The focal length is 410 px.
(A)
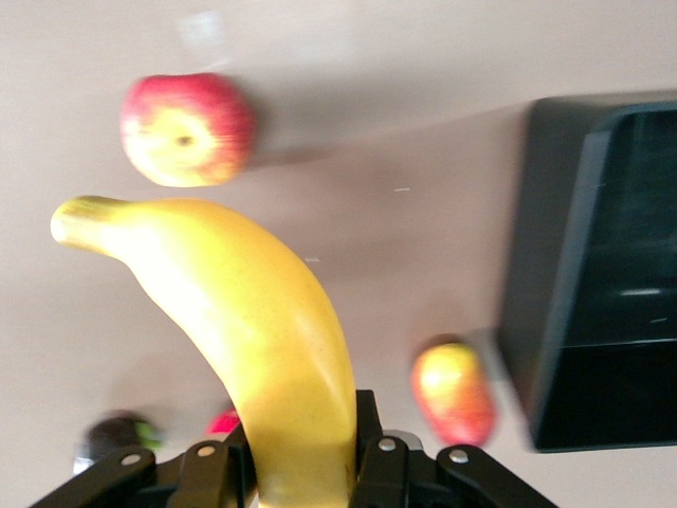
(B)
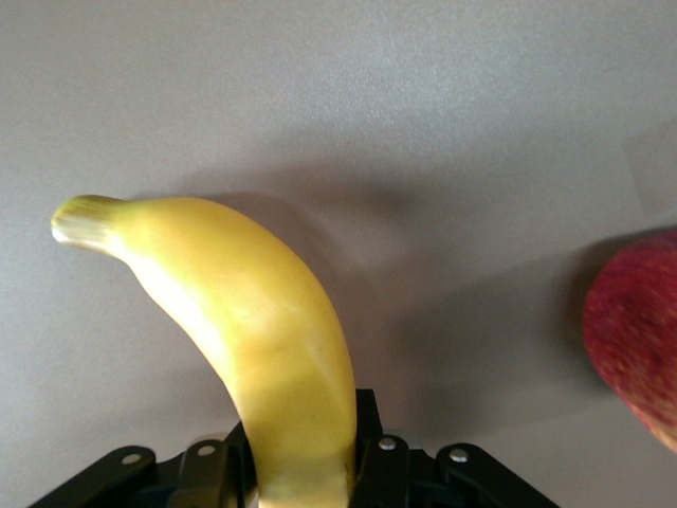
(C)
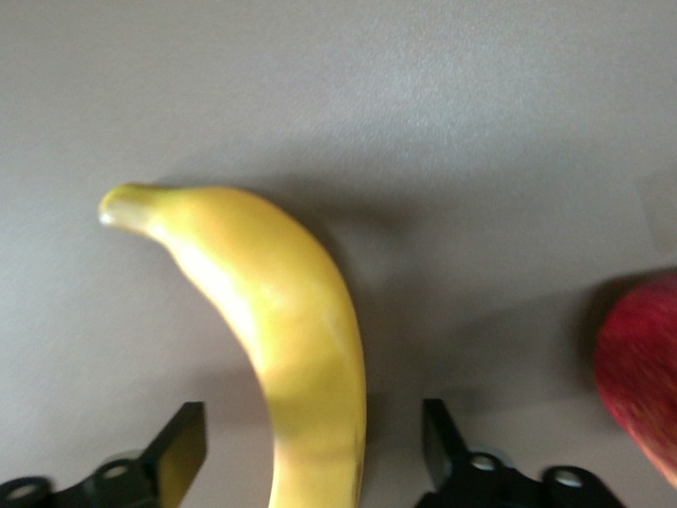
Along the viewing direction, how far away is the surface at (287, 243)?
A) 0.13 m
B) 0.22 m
A) 0.13 m
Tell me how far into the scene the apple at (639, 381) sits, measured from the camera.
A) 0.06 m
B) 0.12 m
B) 0.12 m
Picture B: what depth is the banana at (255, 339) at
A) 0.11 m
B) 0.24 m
A) 0.11 m
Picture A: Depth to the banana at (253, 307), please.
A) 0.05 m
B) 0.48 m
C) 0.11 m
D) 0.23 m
C) 0.11 m
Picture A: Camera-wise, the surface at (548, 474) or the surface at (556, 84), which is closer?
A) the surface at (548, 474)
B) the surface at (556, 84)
B) the surface at (556, 84)
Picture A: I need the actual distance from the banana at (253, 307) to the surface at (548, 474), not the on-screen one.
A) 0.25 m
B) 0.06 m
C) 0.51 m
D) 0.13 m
C) 0.51 m
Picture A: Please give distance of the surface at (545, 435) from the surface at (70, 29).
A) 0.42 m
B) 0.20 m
A) 0.42 m
